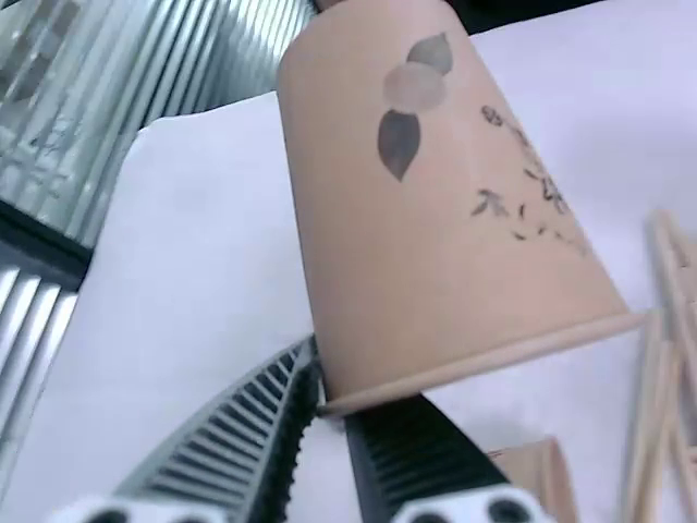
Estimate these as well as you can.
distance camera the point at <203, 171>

20.3 in.

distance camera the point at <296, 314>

15.5 in.

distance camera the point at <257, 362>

15.3 in.

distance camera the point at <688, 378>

10.6 in.

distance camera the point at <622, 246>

12.3 in.

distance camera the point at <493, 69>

16.4 in.

